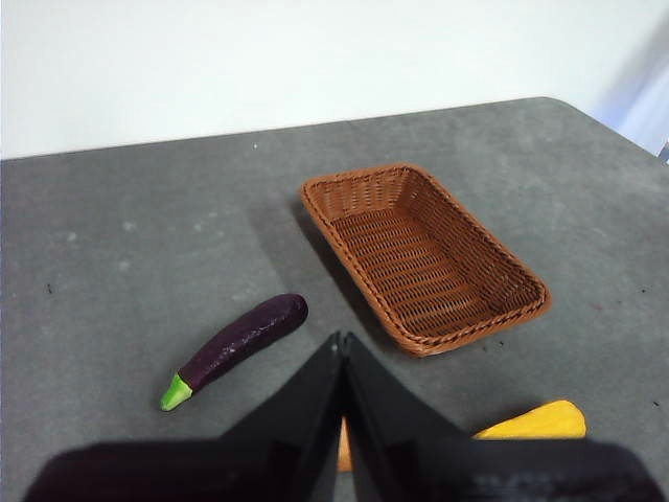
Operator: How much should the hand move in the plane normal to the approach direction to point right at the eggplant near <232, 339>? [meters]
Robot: Left 0.105 m / down 0.166 m.
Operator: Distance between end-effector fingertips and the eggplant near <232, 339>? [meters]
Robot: Roughly 0.344 m.
